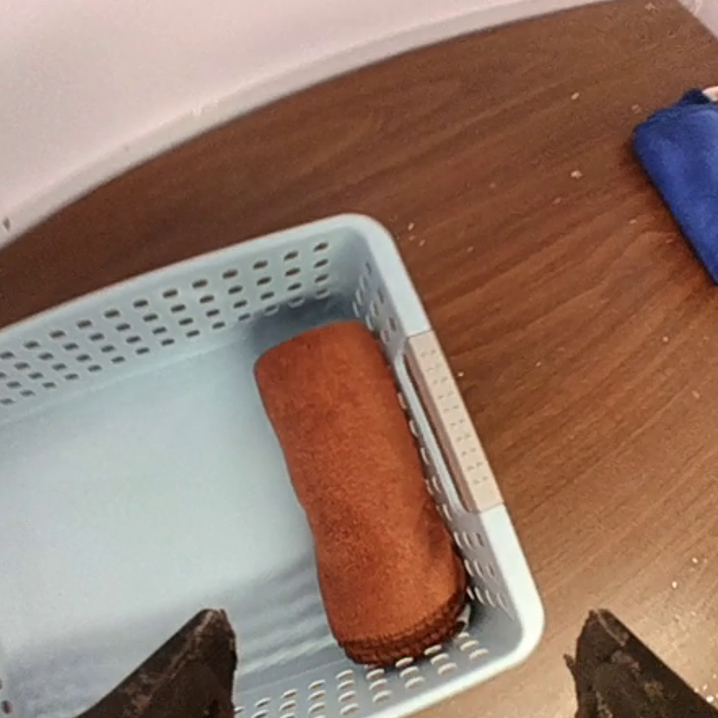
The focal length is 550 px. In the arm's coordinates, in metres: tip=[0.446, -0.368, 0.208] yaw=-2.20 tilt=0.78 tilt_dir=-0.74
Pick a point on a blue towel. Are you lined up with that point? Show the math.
Blue towel: at (689, 147)
Where the gripper would land if it went straight down: (365, 589)
Offset right in the picture ≈ 0.234 m
Offset up in the picture ≈ 0.293 m
Picture right, in the arm's axes = (cos(yaw), sin(yaw)) = (cos(-2.20), sin(-2.20)) = (-0.589, -0.808)
Picture up, in the arm's axes = (-sin(yaw), cos(yaw)) = (0.808, -0.589)
Move = offset right * picture right + offset up * picture up = 0.234 * (-0.589, -0.808) + 0.293 * (0.808, -0.589) = (0.099, -0.362) m
New position = tip + move = (0.446, -0.368) + (0.099, -0.362) = (0.545, -0.730) m
Distance to move = sqrt(0.099^2 + (-0.362)^2) = 0.375 m
Lined up (within 0.02 m)? 0.375 >= 0.02, so no
